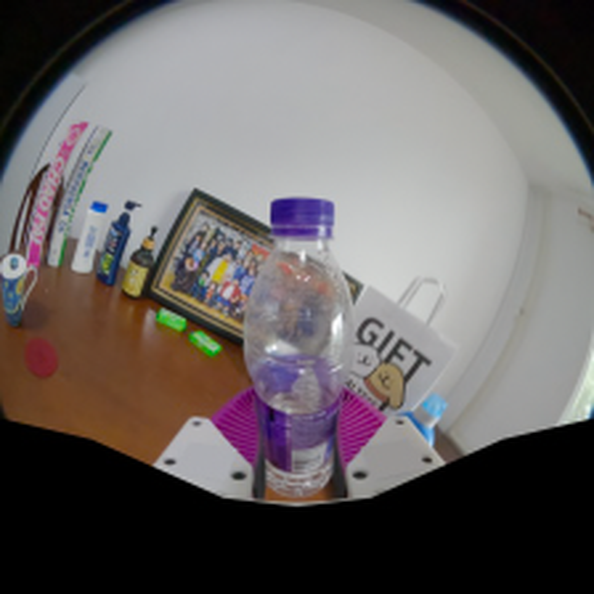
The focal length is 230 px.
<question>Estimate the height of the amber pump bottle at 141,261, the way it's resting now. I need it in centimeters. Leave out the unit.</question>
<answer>16.1</answer>
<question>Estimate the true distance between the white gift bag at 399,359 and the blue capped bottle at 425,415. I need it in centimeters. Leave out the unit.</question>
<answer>16.9</answer>
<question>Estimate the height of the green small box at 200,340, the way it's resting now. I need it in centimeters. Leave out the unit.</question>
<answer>2.4</answer>
